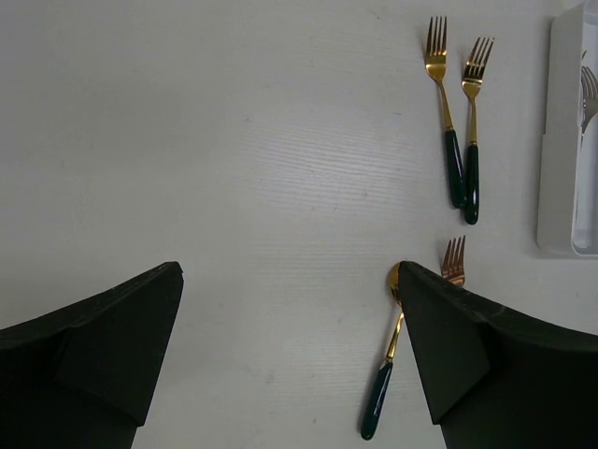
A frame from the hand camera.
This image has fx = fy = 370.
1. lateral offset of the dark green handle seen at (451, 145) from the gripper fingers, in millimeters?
right by 161 millimeters
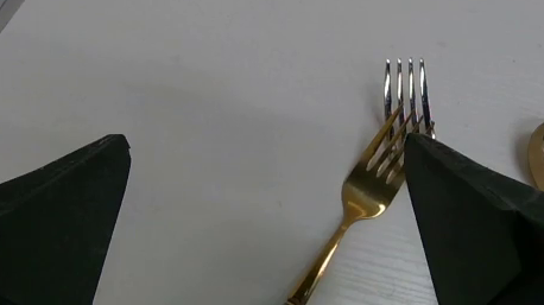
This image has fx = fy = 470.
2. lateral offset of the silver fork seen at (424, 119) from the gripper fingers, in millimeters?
right by 82 millimeters
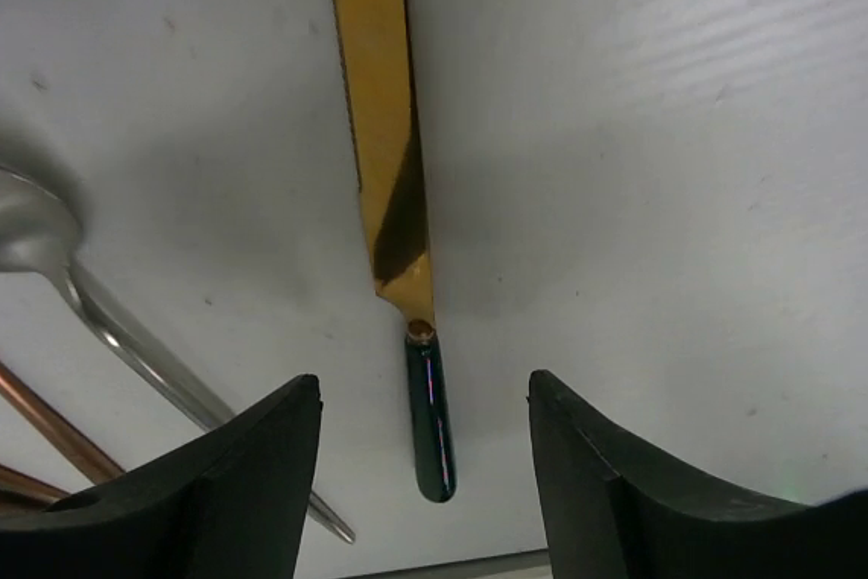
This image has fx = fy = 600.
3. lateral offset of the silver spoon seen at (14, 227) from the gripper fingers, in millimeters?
left by 93 millimeters
